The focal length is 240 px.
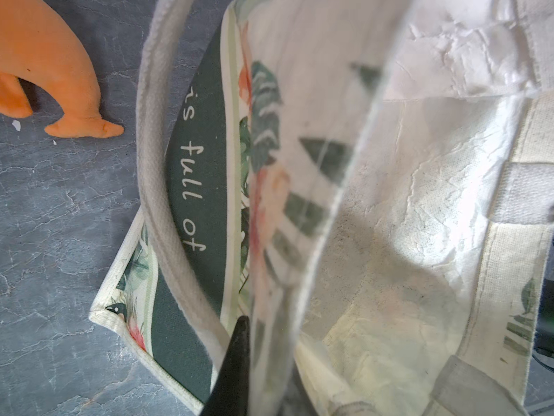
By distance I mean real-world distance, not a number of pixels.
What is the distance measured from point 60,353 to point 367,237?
32.2cm

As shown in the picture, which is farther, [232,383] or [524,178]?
[524,178]

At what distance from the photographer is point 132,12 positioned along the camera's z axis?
0.246 meters

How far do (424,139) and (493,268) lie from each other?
0.380ft

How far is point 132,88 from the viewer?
0.245 meters

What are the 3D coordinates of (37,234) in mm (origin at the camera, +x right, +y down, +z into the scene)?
(-236, 25, 214)

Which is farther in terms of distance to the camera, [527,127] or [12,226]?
[12,226]

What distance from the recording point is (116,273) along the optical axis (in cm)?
22.9

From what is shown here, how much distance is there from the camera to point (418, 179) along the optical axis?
0.692ft

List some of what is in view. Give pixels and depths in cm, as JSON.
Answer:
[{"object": "orange plush toy", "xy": [32, 63], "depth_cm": 18.0}]

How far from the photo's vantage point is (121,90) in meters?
0.241

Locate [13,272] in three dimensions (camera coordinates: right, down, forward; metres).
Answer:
(-0.252, 0.058, 0.207)

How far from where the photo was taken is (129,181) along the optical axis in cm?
24.4

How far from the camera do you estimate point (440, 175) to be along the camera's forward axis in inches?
7.97

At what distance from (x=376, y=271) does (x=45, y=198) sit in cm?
33.6

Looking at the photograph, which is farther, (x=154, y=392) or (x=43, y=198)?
(x=154, y=392)

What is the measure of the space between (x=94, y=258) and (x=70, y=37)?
198 mm

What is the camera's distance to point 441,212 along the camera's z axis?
0.213 m
